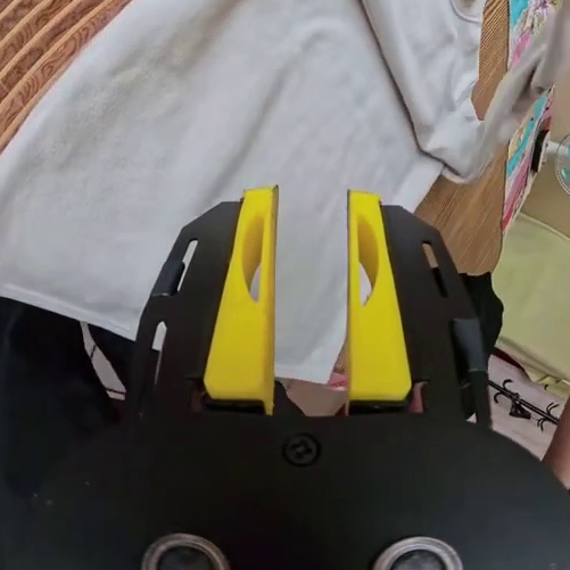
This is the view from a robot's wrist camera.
(1) How far apart are pixel [236, 74] and the soft white long sleeve at [266, 87] in real space, point to point (centimeters)?
Solution: 3
(2) Is the distance from the camera to the soft white long sleeve at [266, 87] smaller than the distance from the camera to pixel [95, 98]?
Solution: no
(3) I want the one farther from the camera, pixel [192, 24] or pixel [135, 186].
Solution: pixel [135, 186]
(4) Pixel [381, 65] further away than pixel [236, 74]?
Solution: yes
